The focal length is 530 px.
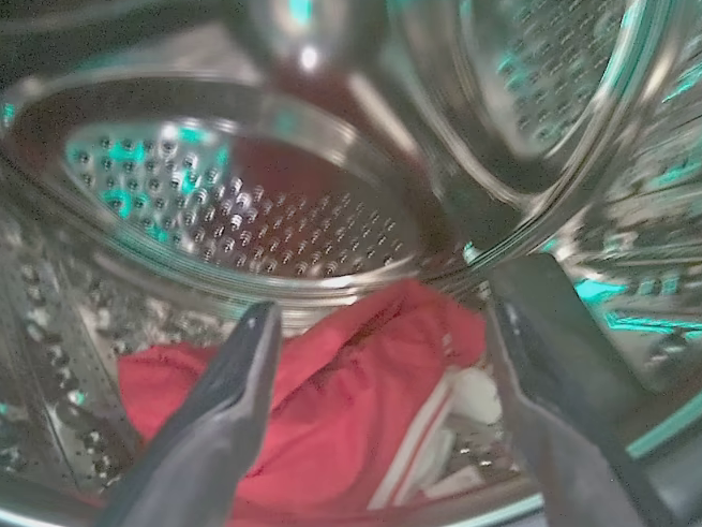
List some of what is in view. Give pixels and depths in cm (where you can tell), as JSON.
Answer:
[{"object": "steel drum", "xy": [229, 203]}, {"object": "clothes", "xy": [335, 406], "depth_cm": 28.0}]

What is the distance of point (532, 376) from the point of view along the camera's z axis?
0.269 ft

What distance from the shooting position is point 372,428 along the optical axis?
0.901 feet

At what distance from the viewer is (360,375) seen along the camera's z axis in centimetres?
29.4

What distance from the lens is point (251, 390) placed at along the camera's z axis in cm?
8.9

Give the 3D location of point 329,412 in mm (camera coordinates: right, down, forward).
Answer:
(-11, 77, 276)

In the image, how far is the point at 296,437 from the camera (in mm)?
263

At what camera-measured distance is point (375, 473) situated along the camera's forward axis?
261 mm

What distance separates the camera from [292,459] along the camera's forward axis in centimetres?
25.7

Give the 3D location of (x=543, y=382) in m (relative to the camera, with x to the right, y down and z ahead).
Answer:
(0.030, 0.018, 0.080)

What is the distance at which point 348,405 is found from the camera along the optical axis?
281 mm
